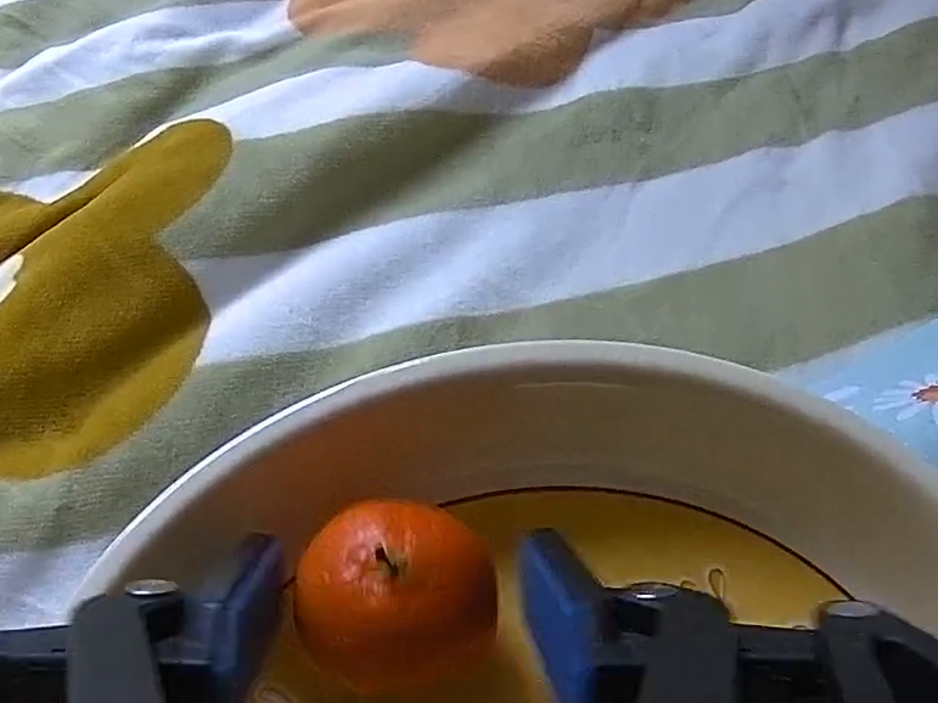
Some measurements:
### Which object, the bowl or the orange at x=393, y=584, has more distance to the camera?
The bowl.

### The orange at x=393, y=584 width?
Roughly 3.3 cm.

